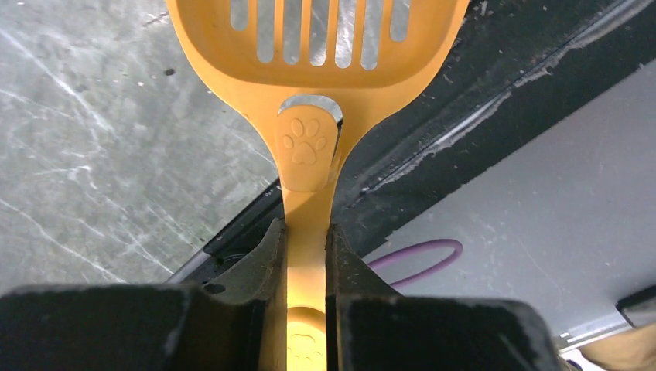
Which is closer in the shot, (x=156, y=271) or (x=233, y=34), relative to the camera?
(x=233, y=34)

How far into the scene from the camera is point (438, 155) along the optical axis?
0.264 meters

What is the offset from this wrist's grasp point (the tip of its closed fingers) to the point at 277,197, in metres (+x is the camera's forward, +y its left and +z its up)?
(0.142, 0.037, 0.009)

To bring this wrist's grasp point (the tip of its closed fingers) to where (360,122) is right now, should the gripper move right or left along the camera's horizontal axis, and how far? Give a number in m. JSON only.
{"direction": "right", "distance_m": 0.018}

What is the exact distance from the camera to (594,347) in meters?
0.619

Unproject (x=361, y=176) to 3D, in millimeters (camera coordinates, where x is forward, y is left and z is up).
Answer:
(278, -29, 9)

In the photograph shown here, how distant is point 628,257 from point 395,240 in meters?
0.281

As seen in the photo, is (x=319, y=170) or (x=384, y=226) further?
(x=384, y=226)

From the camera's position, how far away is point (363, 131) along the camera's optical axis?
4.65 inches

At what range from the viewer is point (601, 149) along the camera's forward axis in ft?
0.886

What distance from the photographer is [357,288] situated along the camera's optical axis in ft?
0.261

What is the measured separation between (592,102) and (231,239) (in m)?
0.318

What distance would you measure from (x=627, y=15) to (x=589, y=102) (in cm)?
5.8

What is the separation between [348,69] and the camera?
12.2 cm

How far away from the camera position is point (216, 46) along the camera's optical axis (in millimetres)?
117

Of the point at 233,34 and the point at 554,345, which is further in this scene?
the point at 233,34

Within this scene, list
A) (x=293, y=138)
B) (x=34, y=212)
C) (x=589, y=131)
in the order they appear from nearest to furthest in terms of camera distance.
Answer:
(x=293, y=138) < (x=589, y=131) < (x=34, y=212)

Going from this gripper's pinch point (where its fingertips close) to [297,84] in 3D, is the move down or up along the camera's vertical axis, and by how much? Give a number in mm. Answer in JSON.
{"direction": "up", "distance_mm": 53}

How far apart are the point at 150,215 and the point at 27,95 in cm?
12.3

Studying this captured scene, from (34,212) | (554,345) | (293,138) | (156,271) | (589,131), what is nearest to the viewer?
(554,345)

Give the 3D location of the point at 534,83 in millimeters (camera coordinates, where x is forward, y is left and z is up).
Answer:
(228, -143, 72)

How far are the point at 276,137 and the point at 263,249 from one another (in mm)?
37

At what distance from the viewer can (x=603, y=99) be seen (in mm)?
239

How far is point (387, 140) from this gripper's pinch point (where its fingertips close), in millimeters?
131

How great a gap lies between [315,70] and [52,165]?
25.0 centimetres

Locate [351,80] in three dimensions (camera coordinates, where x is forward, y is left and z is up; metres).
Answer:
(0.120, -0.009, 0.038)

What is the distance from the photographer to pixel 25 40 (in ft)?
0.649
